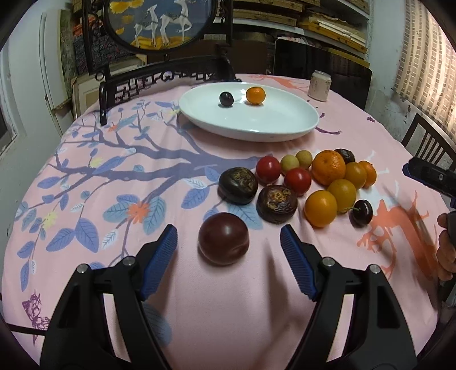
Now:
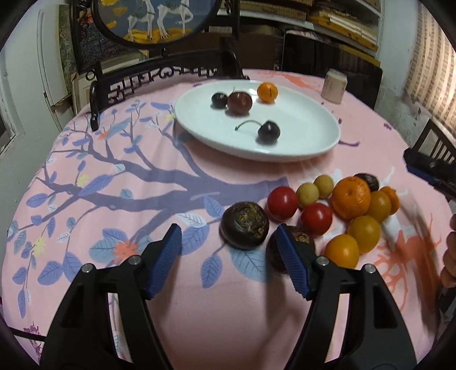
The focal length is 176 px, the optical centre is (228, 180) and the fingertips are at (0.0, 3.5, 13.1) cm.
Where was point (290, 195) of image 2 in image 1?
[274, 162]
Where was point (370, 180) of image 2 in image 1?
[345, 153]
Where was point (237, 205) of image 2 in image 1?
[231, 169]
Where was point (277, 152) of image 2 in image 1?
[265, 131]
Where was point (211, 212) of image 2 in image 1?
[210, 178]
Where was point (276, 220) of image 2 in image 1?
[264, 182]
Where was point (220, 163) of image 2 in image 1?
[217, 144]
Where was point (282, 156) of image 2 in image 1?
[268, 134]
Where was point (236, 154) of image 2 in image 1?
[230, 136]
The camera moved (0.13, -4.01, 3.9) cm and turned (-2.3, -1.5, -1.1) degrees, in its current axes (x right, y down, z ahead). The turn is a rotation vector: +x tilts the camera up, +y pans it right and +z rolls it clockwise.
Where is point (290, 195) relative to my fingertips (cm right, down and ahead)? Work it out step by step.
In image 1: (274, 162)
Lens distortion: small
With the camera's turn undone = (274, 162) rotated by (2.3, 1.5, 1.1) degrees = (280, 156)
Shift in y = 156 - 195 = -39 px
Pixels from centre = 156 - 180 = -24 px
Depth = (focal length × move down - pixels from centre × move ahead) / shift = (176 × (-4.01) - (-24) × 3.9) / (-39) = (-705.76 - (-93.6)) / (-39) = -612.16 / (-39) = 15.7 cm
Right of the camera ≈ 5.8 cm
Down from the camera ≈ 1.4 cm
From the fingertips = (right, down, depth) - fingertips = (5.8, 1.4, 15.7) - (0.0, 3.5, 13.1) = (5.8, -2.1, 2.6) cm
If I closed now, would that point be between the fingertips? no
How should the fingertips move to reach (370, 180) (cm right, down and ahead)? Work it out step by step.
In image 1: (345, 153)
Lens distortion: too large to triangulate
Depth ≈ 15.2 cm
Right of the camera ≈ 16.3 cm
Down from the camera ≈ 0.0 cm
From the fingertips = (right, down, depth) - fingertips = (16.3, 0.0, 15.2) - (0.0, 3.5, 13.1) = (16.3, -3.5, 2.1) cm
If I closed now, would that point be between the fingertips? no
